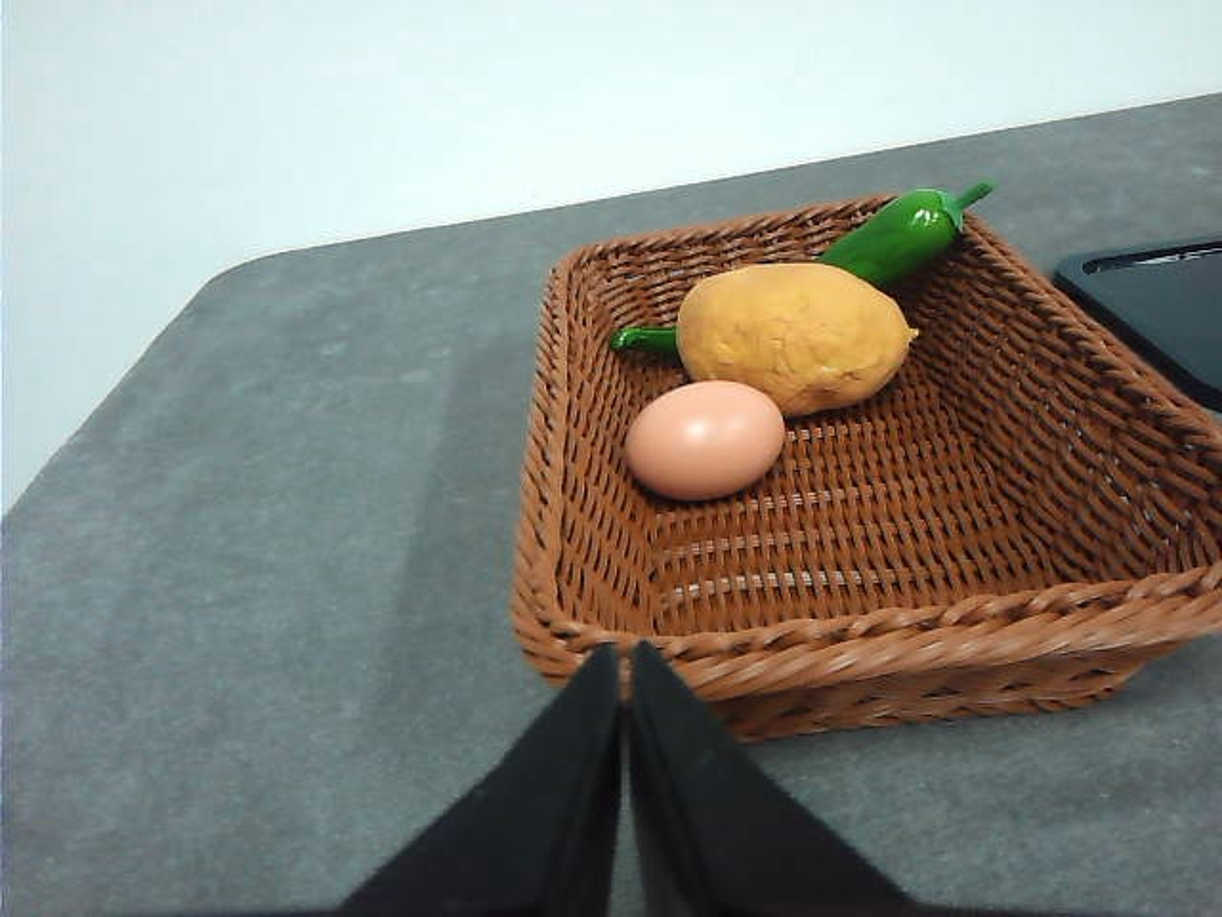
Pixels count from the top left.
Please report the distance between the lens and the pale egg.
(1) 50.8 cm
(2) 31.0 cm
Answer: 2
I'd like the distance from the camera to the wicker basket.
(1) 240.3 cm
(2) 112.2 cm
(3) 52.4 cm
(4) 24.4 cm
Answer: 4
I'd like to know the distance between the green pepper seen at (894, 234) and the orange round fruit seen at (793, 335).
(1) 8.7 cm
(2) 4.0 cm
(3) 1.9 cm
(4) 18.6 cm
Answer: 1
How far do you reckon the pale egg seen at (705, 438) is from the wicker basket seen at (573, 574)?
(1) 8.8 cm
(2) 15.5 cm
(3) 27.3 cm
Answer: 1
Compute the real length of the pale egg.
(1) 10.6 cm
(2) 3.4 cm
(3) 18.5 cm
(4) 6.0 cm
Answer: 4
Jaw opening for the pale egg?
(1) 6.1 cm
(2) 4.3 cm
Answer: 2
